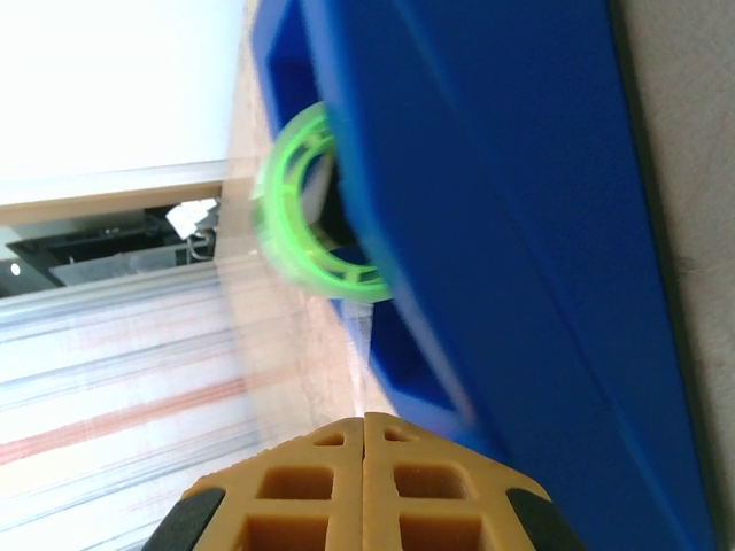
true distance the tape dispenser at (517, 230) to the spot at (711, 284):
4.6 centimetres
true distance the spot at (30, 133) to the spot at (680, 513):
63.5 centimetres
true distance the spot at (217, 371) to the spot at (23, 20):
68.1 centimetres
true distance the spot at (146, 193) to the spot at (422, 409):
72.7 centimetres
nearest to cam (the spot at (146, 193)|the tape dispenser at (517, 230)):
the tape dispenser at (517, 230)
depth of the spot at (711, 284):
9.2 centimetres
